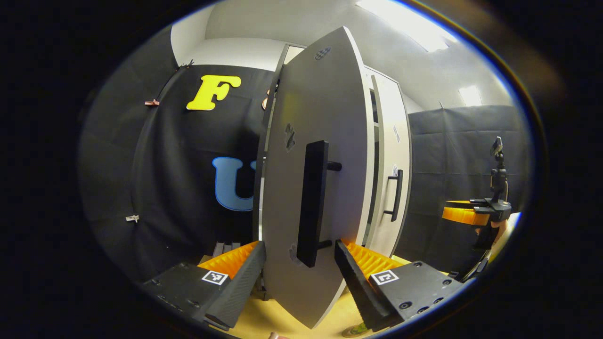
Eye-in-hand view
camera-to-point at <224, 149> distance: 0.71 meters
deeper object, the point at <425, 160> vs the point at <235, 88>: the point at <425, 160>
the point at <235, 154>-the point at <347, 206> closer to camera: the point at <347, 206>
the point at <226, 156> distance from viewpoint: 0.71 meters
